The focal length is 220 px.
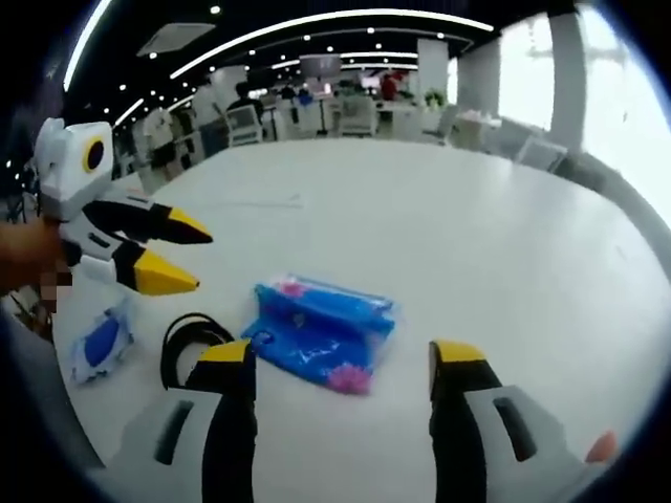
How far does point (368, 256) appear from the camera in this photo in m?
0.295

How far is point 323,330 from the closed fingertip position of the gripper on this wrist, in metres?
0.072

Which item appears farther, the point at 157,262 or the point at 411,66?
the point at 411,66

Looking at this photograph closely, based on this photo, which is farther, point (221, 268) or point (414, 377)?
point (221, 268)

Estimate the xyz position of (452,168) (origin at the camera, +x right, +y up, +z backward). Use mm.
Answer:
(335, 237, -572)

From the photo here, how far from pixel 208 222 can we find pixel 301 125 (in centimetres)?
371.9

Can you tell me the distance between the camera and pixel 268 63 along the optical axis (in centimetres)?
382.7

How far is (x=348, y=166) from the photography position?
58.8cm

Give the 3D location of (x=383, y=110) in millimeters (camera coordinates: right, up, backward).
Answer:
(562, 1767, -2440)

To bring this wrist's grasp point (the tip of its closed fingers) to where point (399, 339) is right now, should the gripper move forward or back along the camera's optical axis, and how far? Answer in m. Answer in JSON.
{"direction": "forward", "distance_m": 0.071}

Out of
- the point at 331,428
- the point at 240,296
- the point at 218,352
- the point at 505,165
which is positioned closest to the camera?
the point at 218,352

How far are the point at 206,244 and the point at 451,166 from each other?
669mm

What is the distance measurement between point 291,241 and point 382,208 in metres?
0.173

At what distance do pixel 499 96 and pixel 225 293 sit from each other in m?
4.627

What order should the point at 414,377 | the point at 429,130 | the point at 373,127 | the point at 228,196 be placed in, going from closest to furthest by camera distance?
the point at 414,377 < the point at 228,196 < the point at 429,130 < the point at 373,127

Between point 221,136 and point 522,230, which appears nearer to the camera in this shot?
point 522,230

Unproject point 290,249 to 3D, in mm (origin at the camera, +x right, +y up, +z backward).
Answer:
(-70, -3, -317)

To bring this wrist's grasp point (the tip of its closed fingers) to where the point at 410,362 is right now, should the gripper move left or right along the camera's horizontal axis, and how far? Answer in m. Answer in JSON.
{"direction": "right", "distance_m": 0.054}

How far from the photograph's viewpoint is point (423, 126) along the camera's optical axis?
2.365 meters

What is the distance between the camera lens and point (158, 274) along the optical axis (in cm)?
11.1

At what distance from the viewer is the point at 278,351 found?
0.182 m

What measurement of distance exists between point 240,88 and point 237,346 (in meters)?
3.603

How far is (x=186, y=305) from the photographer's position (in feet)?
0.787

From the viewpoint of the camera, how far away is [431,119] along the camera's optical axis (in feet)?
7.529

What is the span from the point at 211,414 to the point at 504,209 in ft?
1.763

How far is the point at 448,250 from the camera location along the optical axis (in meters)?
0.293

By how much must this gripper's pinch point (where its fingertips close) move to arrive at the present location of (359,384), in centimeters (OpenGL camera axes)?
(0.5, -5.6, -3.0)
